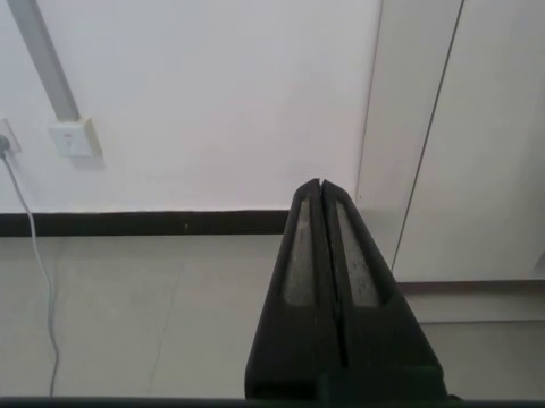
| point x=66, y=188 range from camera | 66.0 centimeters |
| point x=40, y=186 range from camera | 65.5 centimeters |
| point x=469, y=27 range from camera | 30.6 centimeters |
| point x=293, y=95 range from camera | 56.9 centimeters |
